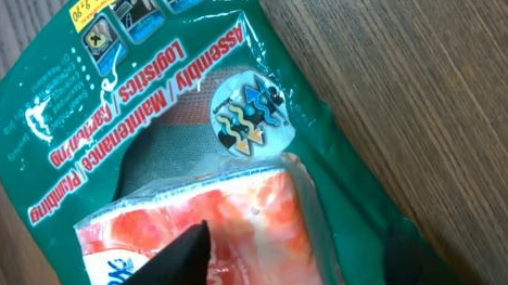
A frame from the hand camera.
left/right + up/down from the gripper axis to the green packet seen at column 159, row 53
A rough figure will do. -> The gripper should go 5 centimeters to the left and 4 centimeters up.
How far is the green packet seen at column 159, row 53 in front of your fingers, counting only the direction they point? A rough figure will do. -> About 5 centimeters, forward only.
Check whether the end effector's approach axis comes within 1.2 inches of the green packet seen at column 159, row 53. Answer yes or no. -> No
